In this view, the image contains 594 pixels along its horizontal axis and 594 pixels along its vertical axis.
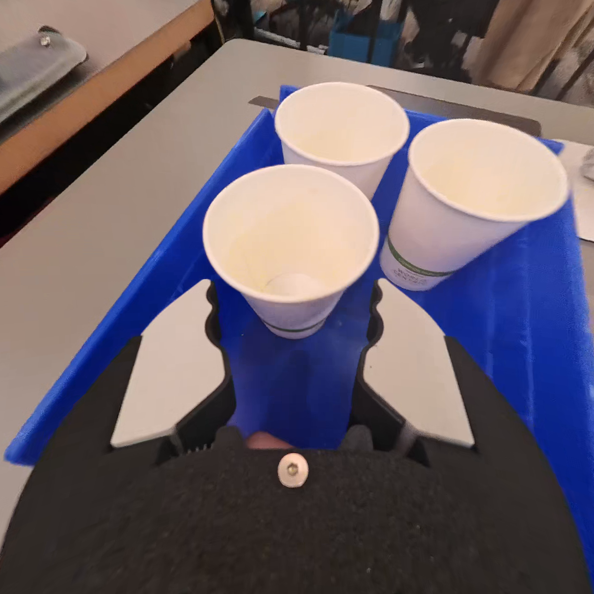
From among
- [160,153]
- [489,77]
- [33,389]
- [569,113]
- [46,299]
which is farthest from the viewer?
[489,77]

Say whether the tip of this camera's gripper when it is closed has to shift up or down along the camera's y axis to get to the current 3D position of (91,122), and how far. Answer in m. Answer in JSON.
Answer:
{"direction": "up", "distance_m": 0.230}

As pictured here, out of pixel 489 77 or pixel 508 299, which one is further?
pixel 489 77

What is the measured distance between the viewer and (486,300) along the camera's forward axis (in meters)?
0.182

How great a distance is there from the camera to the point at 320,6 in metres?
1.920

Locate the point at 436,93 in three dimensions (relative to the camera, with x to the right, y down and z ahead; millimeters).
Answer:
(216, -314, 385)

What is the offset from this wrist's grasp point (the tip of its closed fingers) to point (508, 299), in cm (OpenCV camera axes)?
(14.0, 1.1, 2.1)

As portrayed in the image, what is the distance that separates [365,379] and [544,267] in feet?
0.503

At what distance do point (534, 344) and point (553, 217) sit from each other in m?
0.082

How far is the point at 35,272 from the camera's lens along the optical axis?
24.6 cm

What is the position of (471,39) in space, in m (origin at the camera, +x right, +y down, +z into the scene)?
(0.976, -1.442, 1.396)

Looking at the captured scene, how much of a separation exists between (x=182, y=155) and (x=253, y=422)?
32.8cm

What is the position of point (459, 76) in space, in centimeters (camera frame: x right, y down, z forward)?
(97.4, -132.5, 149.6)

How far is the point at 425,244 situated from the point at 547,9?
4.847 feet

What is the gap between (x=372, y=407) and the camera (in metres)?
0.069

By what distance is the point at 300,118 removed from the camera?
177mm

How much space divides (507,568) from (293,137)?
205 millimetres

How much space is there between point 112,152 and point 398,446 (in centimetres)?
43.2

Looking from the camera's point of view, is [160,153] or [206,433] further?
[160,153]

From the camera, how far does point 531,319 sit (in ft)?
0.469

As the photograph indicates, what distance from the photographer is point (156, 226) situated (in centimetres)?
27.1

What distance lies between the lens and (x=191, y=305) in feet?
0.335

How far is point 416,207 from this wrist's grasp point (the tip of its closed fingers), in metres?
0.094

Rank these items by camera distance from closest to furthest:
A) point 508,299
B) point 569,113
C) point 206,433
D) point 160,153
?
point 206,433 → point 508,299 → point 160,153 → point 569,113

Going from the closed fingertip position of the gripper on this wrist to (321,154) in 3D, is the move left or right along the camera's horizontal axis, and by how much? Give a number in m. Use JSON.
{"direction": "right", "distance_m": 0.019}

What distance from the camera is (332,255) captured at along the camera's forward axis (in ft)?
0.541

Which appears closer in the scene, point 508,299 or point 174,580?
point 174,580
